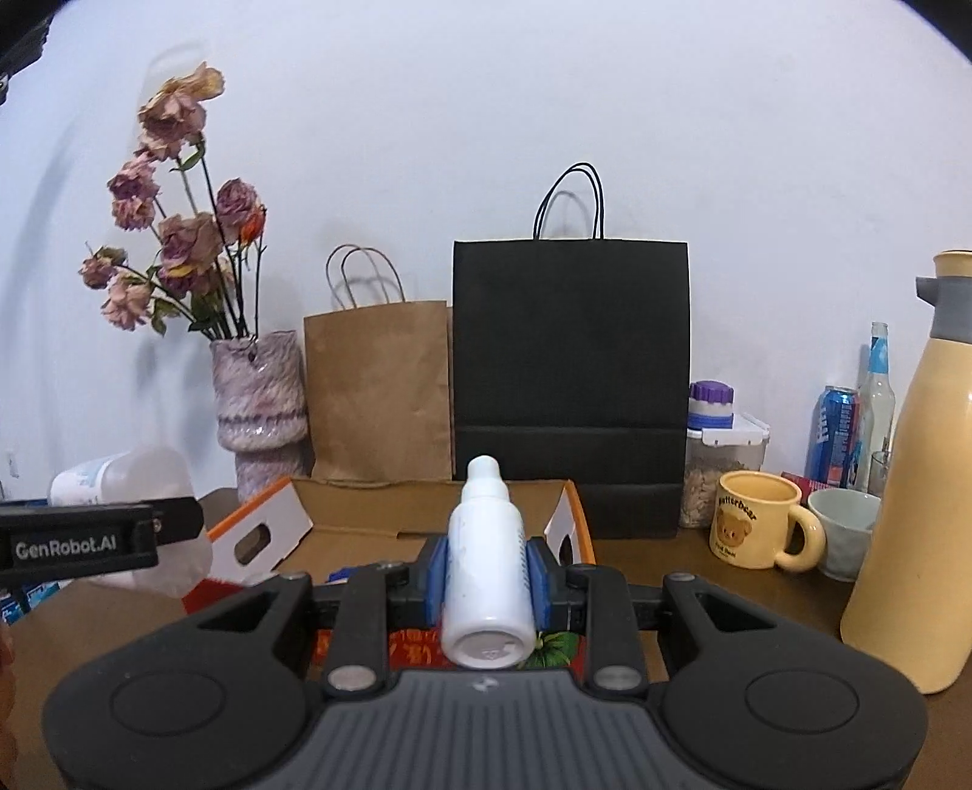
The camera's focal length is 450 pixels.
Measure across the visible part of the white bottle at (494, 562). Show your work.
Real span ≈ 2.1 cm
Edge pixels: (448, 562), (526, 562)
Span in pixels = 526 - 448 = 78 px
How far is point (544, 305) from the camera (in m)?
0.454
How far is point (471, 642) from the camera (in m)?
0.103
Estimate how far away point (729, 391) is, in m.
0.454
